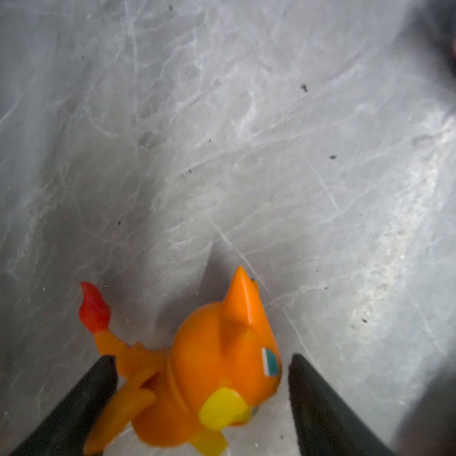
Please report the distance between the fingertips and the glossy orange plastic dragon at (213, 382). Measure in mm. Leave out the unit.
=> 15
